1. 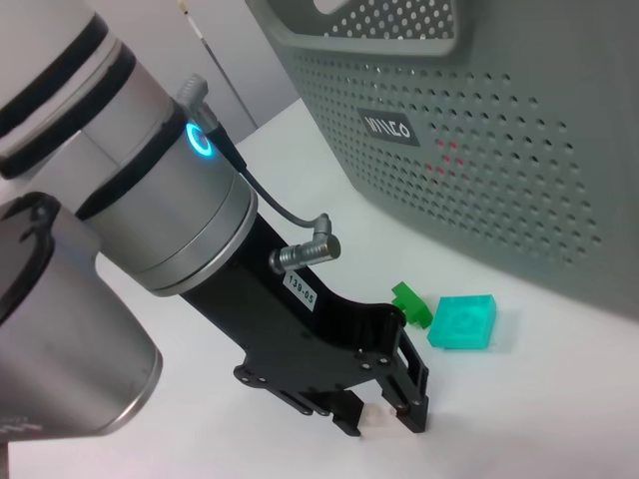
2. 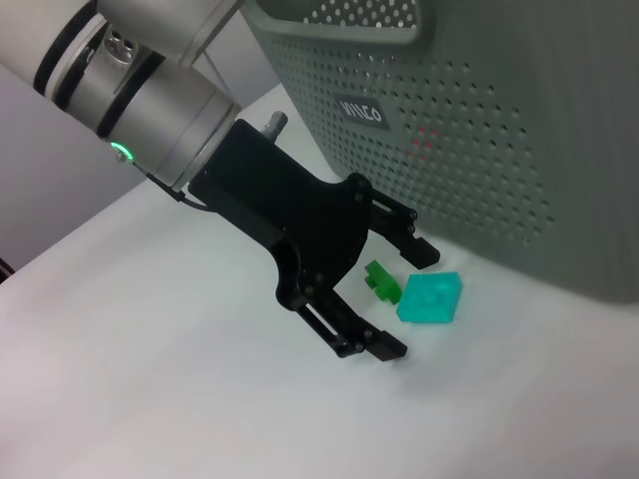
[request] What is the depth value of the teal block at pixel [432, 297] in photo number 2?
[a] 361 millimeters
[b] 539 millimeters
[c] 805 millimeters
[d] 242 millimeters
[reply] a
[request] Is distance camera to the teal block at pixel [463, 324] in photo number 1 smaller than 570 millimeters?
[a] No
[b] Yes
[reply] b
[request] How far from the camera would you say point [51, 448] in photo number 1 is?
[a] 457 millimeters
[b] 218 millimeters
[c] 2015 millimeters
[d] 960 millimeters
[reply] a
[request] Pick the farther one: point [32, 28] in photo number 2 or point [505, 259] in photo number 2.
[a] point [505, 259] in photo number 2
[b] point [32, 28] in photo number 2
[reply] a
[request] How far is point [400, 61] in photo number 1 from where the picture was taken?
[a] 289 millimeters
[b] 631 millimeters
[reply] a
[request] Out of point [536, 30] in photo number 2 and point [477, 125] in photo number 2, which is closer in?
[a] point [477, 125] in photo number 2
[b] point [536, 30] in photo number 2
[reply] b
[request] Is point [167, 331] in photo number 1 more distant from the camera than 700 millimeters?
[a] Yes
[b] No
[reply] b
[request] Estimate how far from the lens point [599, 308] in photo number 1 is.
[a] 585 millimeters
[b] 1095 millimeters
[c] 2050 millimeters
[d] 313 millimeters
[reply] d
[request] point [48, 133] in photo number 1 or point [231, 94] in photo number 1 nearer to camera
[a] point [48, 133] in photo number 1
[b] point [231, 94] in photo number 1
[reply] a
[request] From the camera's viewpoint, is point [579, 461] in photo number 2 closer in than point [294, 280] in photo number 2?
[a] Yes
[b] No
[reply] a
